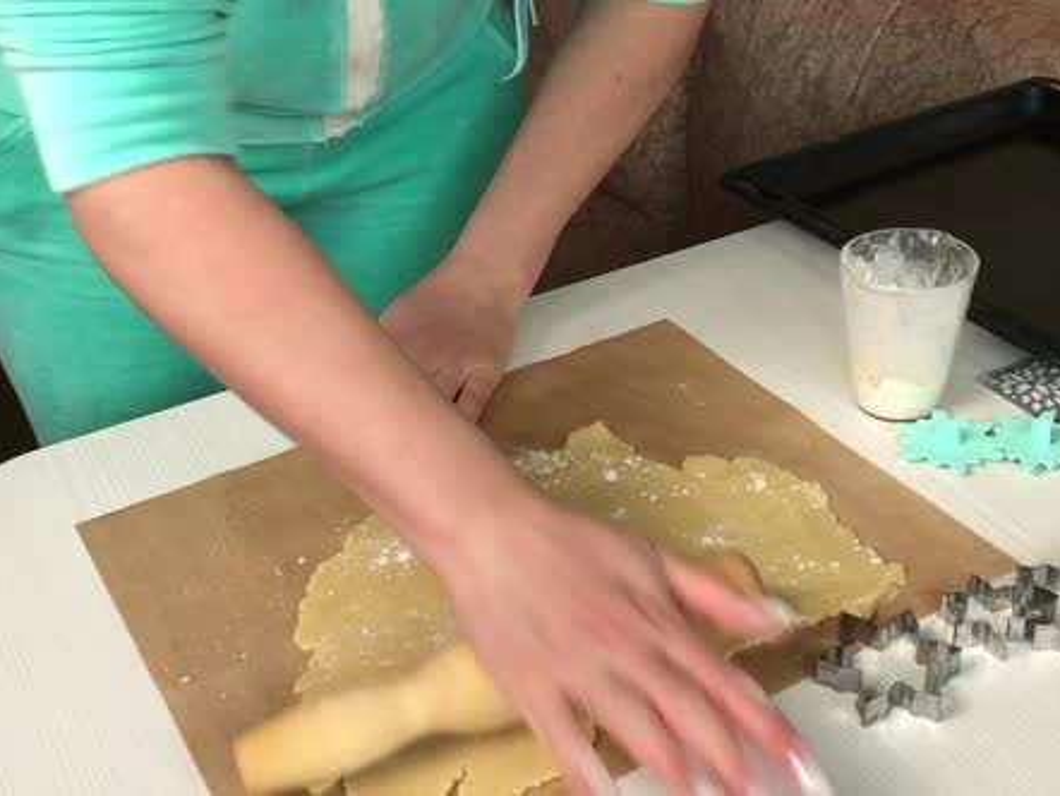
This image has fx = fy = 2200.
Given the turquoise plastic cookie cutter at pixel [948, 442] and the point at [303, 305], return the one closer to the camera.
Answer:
point at [303, 305]
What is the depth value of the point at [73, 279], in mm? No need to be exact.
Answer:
1308
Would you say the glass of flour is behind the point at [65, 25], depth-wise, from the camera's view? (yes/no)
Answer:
yes
